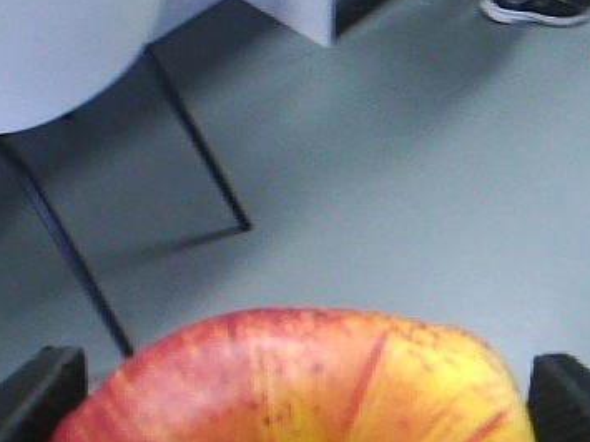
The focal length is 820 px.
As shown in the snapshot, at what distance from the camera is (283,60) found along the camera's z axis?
191.0 cm

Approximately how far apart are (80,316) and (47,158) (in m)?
0.412

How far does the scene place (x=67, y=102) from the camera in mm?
1067

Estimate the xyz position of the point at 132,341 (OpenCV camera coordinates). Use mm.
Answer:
(-282, 209, 1440)

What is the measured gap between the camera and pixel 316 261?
1.543 m

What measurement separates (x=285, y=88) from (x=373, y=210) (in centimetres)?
40.1

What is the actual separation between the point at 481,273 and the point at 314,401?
1466mm

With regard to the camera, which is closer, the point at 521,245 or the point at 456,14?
the point at 521,245

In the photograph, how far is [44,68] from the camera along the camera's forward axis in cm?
99.2

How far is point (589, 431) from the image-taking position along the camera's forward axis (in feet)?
0.308

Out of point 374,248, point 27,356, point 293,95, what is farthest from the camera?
point 293,95

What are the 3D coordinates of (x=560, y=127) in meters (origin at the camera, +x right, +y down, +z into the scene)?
(0.573, -0.203, 1.760)

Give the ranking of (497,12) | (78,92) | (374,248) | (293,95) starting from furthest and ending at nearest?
(497,12) > (293,95) > (374,248) > (78,92)

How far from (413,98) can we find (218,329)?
176.3 centimetres

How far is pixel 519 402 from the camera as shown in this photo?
0.104 meters

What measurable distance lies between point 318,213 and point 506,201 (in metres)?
0.375

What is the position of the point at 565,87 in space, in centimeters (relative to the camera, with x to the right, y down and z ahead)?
(61.0, -30.2, 184.0)

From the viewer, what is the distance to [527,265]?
1.530m

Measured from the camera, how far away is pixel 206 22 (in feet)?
6.566

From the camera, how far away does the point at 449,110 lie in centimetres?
179.8

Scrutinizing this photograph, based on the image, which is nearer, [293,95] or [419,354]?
[419,354]

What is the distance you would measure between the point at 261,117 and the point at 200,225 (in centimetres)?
32.4

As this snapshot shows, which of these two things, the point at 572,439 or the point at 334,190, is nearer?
the point at 572,439
